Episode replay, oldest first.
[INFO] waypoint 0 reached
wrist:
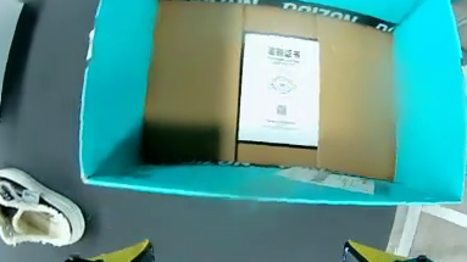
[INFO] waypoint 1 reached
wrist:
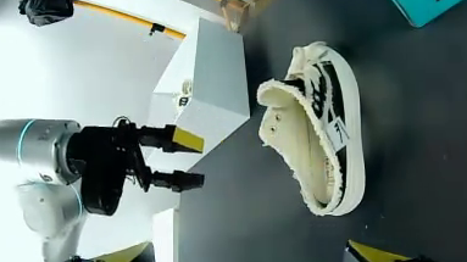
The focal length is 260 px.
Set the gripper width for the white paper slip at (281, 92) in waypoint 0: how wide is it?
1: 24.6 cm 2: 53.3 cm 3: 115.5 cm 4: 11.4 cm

4

